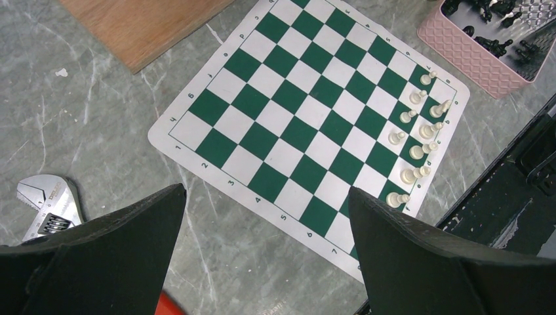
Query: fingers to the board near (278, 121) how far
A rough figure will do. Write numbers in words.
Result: twenty-two centimetres
